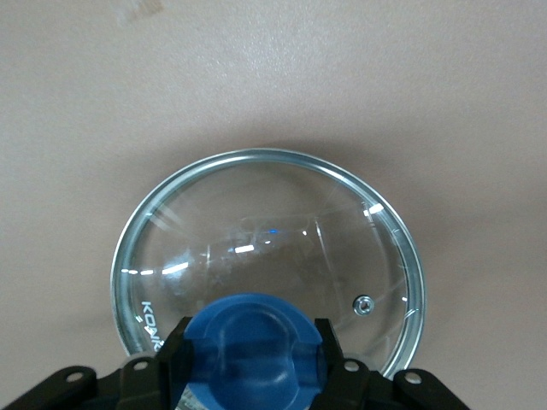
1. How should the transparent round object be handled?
Grip it gently yet securely by its central knob and keep it level, as it appears to be breakable glass.
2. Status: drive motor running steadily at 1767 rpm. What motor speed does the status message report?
The status message reports a motor speed of 1767 rpm.
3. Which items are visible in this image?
A clear glass lid and a gripper
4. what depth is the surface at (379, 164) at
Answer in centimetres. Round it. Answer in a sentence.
From where the picture was taken, the surface at (379, 164) is about 18 cm away.
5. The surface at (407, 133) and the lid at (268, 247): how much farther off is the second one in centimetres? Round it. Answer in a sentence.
The lid at (268, 247) is more remote from the camera than the surface at (407, 133) by 3 cm.
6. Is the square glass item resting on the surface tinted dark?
No, it is round and clear.
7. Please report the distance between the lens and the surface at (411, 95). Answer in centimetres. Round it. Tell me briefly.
The surface at (411, 95) is at a depth of 16 cm.
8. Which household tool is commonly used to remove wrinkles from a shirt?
A clothes iron
